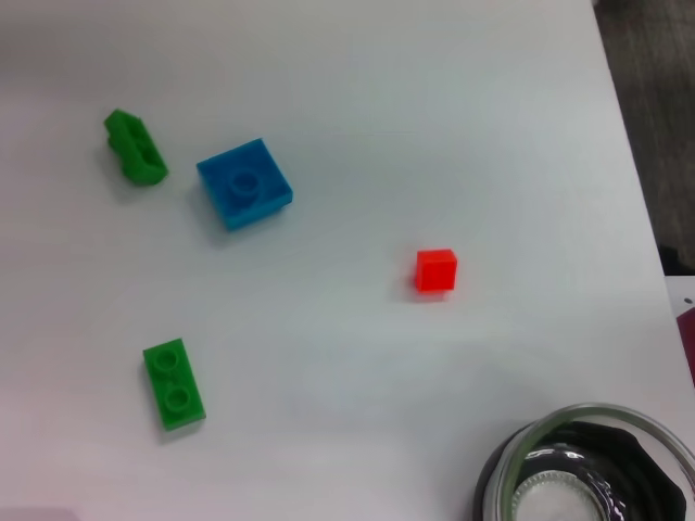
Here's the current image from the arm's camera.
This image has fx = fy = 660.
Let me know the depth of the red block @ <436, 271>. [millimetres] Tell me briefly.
The depth of the red block @ <436, 271> is 279 millimetres.
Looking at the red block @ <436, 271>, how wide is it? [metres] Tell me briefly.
Side to side, the width of the red block @ <436, 271> is about 0.016 metres.
